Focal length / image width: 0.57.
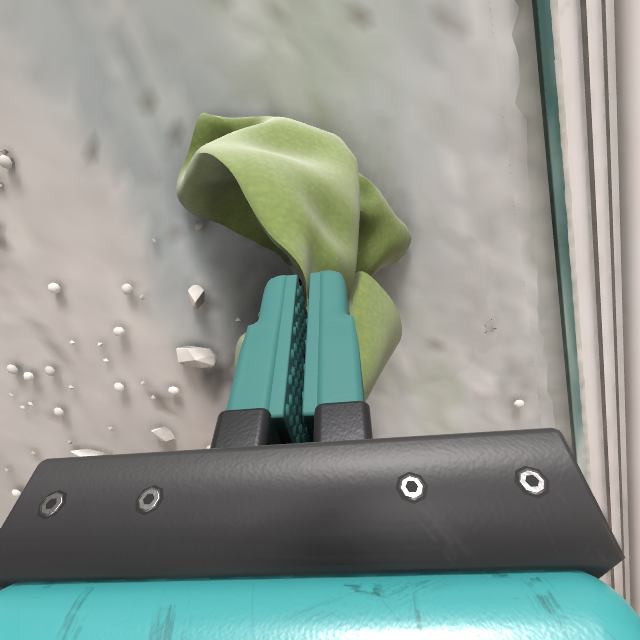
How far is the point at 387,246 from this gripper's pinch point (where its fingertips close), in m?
0.080

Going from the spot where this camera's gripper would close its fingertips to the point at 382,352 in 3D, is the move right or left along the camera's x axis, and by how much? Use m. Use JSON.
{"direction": "right", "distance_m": 0.027}

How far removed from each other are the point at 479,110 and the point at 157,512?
8.29 inches

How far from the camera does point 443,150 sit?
19.2 cm

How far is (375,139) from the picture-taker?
19.0cm

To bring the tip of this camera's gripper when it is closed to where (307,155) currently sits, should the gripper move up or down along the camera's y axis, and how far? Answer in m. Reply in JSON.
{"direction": "up", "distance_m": 0.069}

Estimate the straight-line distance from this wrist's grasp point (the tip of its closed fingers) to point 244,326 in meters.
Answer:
0.103

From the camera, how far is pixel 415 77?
0.180 m

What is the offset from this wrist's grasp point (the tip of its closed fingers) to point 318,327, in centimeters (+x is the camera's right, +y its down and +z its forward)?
(0.2, 0.3, -3.2)

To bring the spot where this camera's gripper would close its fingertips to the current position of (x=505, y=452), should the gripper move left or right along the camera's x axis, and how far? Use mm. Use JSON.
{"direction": "right", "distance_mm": 32}

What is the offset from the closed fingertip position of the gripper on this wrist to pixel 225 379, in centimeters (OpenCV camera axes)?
(-5.7, 3.8, 10.6)

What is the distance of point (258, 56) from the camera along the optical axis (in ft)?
0.580

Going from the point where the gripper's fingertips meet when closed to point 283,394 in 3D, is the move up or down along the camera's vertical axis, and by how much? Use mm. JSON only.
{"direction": "down", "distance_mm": 18}

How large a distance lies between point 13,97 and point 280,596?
0.789 feet

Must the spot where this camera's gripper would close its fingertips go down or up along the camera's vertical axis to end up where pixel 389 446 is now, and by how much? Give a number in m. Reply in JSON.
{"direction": "down", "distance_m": 0.023}

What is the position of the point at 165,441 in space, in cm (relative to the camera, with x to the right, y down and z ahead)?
(-10.4, 8.1, 25.4)

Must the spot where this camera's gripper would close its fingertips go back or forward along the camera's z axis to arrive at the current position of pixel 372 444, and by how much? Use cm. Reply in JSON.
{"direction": "back", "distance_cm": 6.6}

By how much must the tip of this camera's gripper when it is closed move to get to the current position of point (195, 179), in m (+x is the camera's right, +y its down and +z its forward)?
(-0.051, -0.060, 0.032)

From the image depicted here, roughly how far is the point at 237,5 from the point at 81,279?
159 mm

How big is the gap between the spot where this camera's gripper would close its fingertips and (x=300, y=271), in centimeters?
1.6
